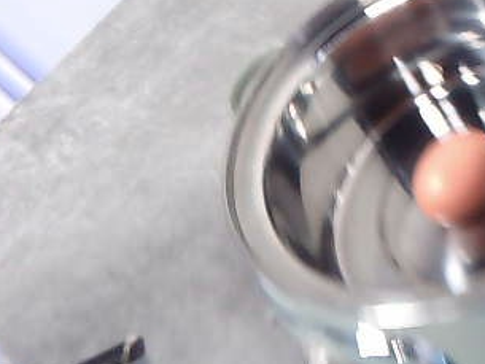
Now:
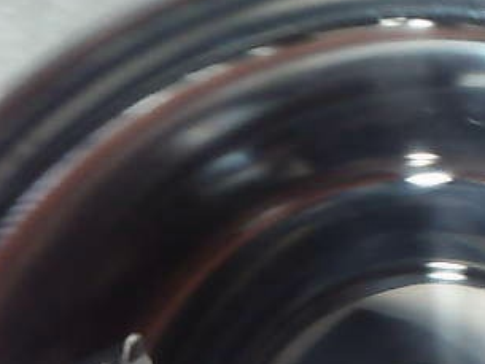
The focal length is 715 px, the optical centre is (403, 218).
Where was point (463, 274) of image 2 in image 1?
out of view
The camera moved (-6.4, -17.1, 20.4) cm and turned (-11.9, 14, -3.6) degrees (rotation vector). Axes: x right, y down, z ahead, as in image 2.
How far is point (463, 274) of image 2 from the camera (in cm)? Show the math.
Same point in image 1: out of view, so can't triangulate
Depth ≈ 22.9 cm
